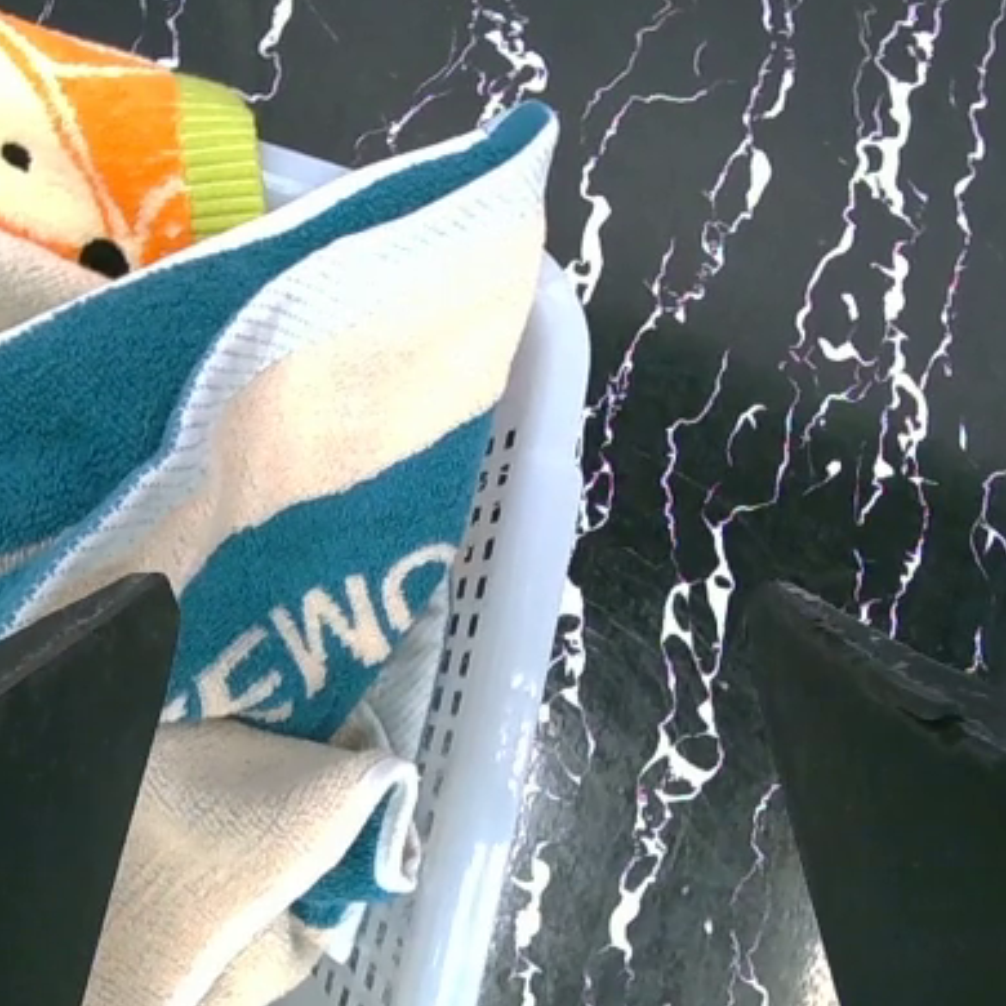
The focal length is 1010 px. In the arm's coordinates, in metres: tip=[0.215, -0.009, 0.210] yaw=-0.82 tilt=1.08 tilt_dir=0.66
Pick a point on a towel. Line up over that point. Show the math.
Towel: pixel (248, 416)
Where the gripper would land: (390, 647)
Gap right in the picture ≈ -0.035 m
Gap up in the picture ≈ 0.044 m
Picture right, in the arm's axes = (cos(yaw), sin(yaw)) = (cos(-0.82), sin(-0.82)) = (0.682, -0.731)
Picture up, in the arm's axes = (-sin(yaw), cos(yaw)) = (0.731, 0.682)
Move = gap right × picture right + gap up × picture up = -0.035 × (0.682, -0.731) + 0.044 × (0.731, 0.682) = (0.008, 0.056) m
Goal = tip + move = (0.215, -0.009) + (0.008, 0.056) = (0.223, 0.047) m
Distance to move = √(0.008² + 0.056²) = 0.057 m
Lined up already (within 0.02 m)? 0.057 ≥ 0.02, so no
